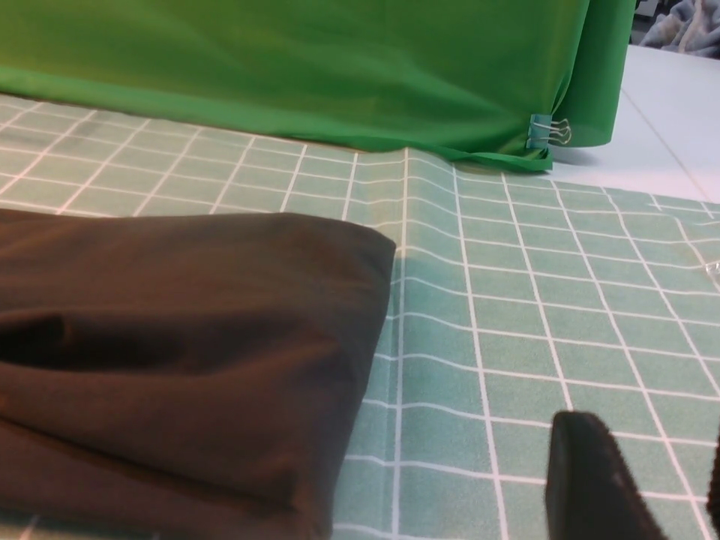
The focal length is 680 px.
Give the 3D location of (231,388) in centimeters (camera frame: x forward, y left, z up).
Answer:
(28.8, 5.3, -4.9)

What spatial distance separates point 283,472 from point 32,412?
104mm

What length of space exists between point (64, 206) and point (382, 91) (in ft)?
0.971

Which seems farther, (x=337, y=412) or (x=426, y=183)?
(x=426, y=183)

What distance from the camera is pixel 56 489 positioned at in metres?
0.284

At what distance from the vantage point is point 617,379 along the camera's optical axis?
390 mm

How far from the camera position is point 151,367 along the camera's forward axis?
1.008ft

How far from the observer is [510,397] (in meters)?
0.364

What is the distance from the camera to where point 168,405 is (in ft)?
0.932

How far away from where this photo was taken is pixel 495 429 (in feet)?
1.125

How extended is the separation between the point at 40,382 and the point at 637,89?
96.0 cm

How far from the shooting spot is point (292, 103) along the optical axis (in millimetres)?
657

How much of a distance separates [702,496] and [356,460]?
0.170 meters

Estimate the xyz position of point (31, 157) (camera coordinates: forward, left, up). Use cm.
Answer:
(55.4, 25.3, 8.7)

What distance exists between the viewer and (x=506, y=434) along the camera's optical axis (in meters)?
0.340

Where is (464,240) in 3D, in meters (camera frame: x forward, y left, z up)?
(0.519, -0.080, 0.023)

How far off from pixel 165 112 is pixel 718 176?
1.892ft

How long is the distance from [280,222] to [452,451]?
17.6cm

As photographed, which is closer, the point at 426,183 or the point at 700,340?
the point at 700,340

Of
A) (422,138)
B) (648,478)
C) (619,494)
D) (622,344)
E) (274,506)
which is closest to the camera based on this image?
(619,494)

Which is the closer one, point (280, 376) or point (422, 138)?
point (280, 376)

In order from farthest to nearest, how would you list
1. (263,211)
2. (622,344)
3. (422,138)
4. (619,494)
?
(422,138)
(263,211)
(622,344)
(619,494)

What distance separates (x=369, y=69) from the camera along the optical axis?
0.634 m
